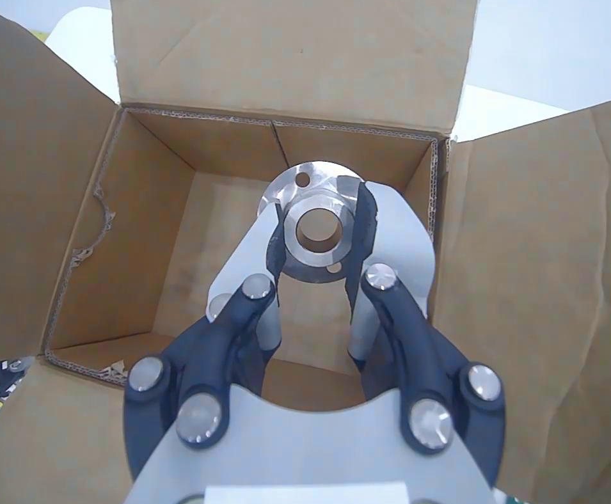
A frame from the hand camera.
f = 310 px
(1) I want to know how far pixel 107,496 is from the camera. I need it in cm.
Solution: 22.1 cm.
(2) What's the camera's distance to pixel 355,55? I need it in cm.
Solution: 19.7 cm.
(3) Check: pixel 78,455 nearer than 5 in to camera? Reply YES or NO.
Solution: NO.
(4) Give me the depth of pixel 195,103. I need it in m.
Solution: 0.239 m.
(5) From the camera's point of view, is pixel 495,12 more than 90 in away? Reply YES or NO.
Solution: NO.
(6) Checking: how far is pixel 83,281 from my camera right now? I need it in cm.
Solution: 28.3 cm.
